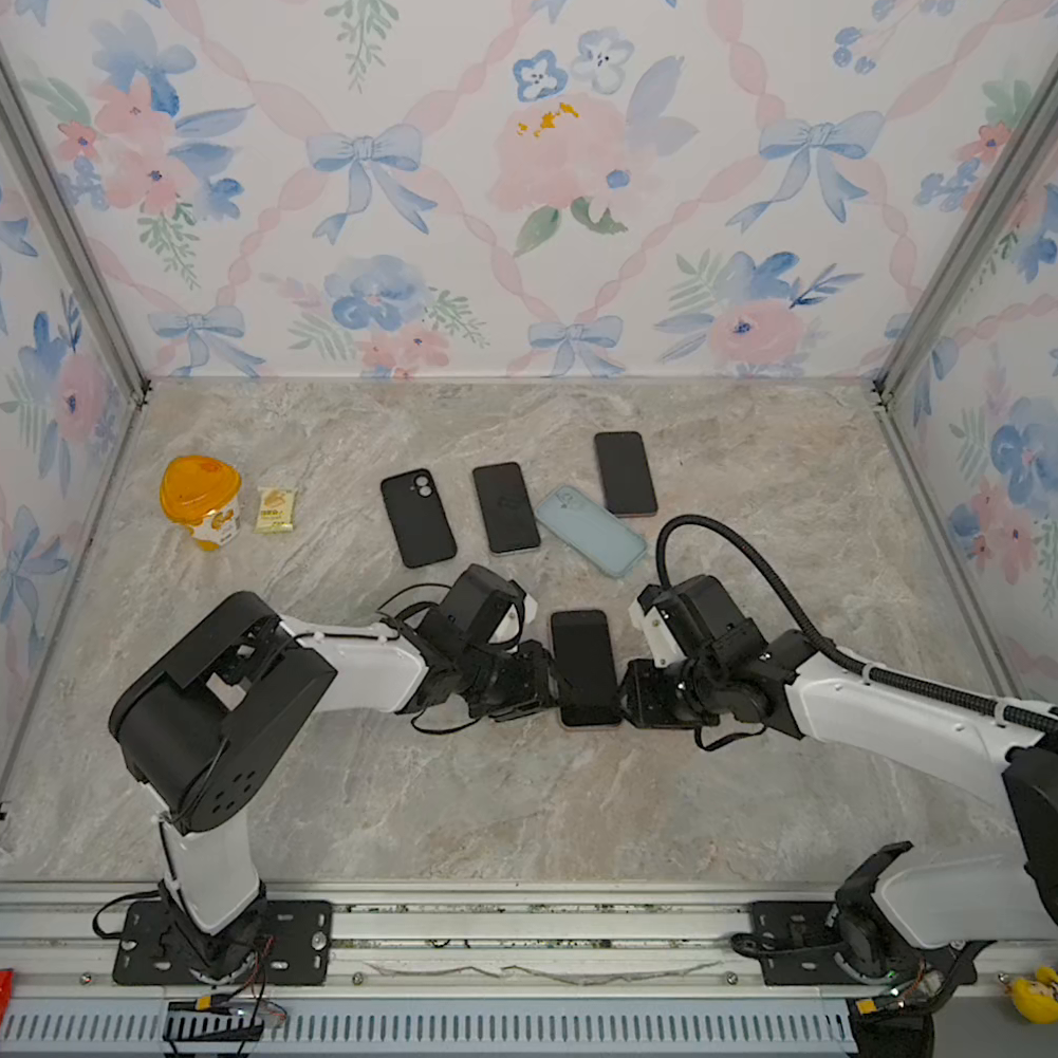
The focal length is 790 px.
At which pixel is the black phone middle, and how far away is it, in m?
(508, 516), 1.070 m
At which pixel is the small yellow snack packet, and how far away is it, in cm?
(276, 505), 106.9 cm
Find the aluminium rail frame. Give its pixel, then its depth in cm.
(667, 970), 74.8 cm
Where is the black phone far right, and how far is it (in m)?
(628, 489), 1.097 m
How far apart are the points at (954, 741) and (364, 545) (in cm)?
70.9
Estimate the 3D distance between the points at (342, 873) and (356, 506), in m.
0.460
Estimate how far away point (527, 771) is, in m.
0.865
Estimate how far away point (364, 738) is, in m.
0.888
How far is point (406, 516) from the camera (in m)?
1.081
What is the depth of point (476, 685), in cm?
78.8
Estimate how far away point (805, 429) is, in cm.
118.3
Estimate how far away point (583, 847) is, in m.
0.818
